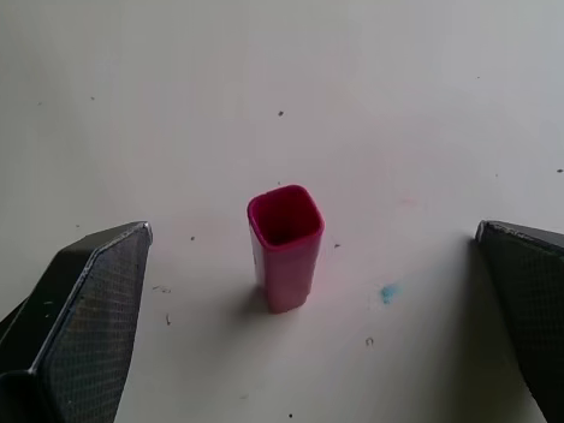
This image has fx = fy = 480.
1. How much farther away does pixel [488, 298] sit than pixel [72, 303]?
Approx. 3.9 centimeters
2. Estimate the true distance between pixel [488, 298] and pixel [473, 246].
Approx. 1.2 centimeters
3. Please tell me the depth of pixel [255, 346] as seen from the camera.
Approx. 9.6 centimeters
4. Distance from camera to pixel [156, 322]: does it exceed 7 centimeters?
Yes
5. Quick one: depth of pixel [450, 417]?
Approx. 9.1 centimeters
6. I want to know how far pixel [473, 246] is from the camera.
Approx. 10.9 centimeters
